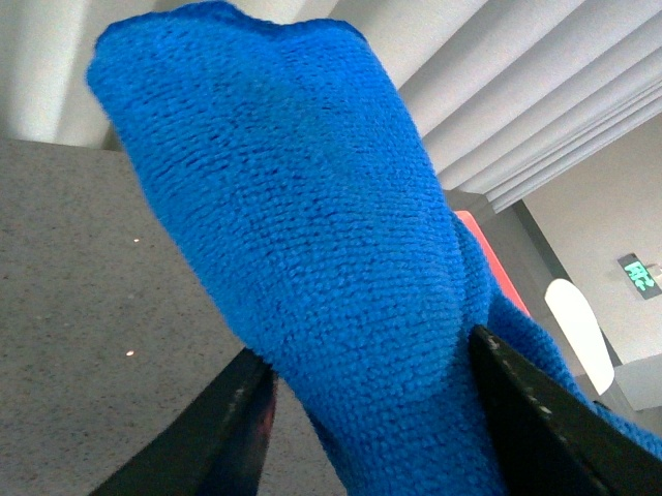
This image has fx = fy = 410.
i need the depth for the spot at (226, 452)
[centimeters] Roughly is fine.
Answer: 7 centimeters.
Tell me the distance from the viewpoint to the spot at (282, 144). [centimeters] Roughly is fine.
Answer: 9 centimeters.
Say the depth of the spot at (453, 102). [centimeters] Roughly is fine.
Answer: 59 centimeters.
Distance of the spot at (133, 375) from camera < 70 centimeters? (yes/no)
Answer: Yes.
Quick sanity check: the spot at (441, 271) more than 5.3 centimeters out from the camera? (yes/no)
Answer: Yes.
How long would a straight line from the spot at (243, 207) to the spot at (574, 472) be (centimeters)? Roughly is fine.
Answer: 7 centimeters.
